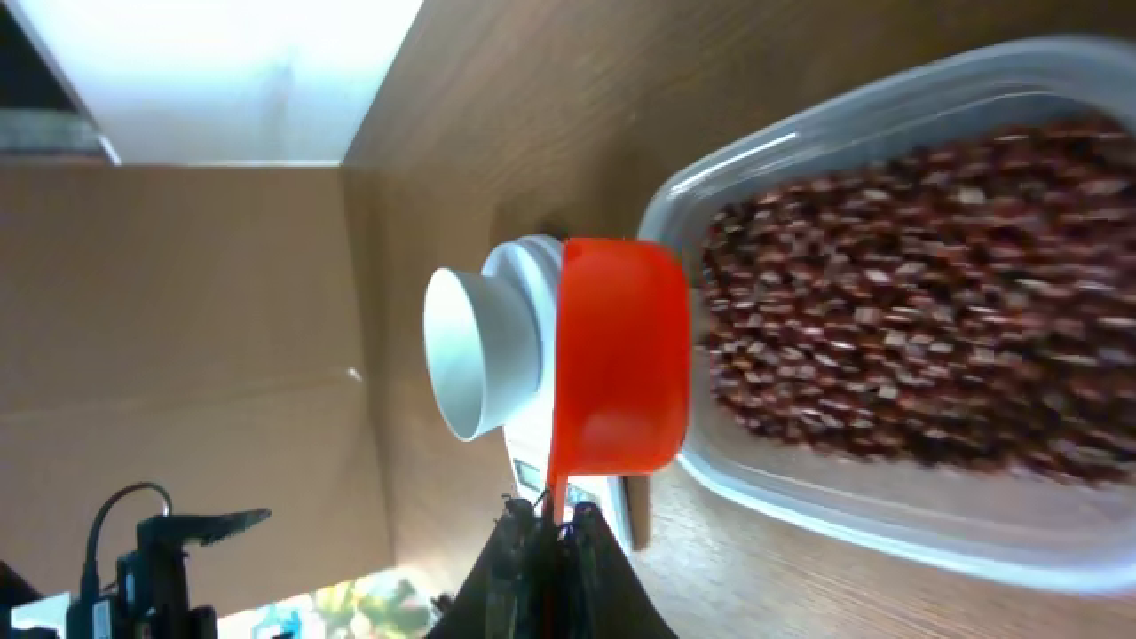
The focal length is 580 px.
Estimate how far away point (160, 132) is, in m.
0.898
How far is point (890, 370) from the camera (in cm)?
16.9
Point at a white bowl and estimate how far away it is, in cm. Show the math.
Position in the image: (480, 325)
Edges: (472, 274), (493, 426)
Apparent span = √((493 − 472)² + (426 − 274)²) = 153 px
Actual span ≈ 9.8 cm
Distance from the camera = focal length × actual span / apparent span = 580 × 9.8 / 153 = 37.2 cm
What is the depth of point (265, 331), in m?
1.084
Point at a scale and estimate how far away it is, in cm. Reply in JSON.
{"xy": [526, 260], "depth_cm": 38.8}
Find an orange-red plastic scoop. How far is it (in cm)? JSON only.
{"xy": [622, 410], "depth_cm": 10.3}
